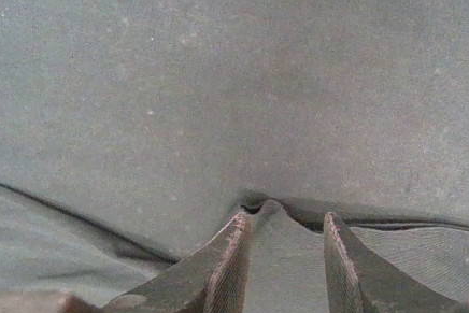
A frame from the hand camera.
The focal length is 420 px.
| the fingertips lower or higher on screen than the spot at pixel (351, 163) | lower |
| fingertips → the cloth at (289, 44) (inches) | 4 |
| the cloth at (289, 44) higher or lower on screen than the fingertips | higher |
